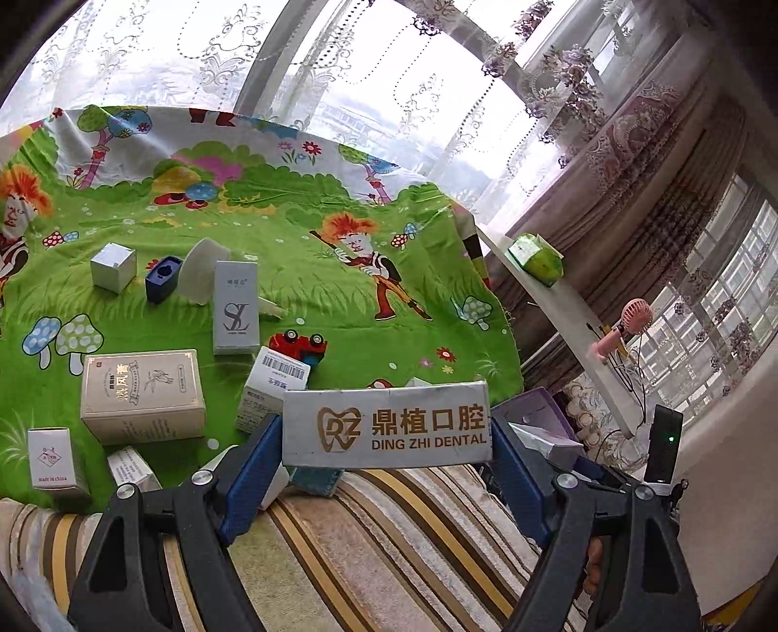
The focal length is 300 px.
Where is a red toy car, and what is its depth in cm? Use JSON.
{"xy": [297, 344], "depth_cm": 27.4}
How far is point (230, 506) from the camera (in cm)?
6.1
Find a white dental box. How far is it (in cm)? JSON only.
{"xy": [387, 426], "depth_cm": 10.1}
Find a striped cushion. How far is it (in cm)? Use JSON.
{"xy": [365, 545], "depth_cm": 14.4}
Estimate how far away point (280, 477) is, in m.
0.169
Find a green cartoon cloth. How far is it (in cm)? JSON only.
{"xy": [341, 292], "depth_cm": 41.4}
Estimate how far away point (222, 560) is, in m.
0.042
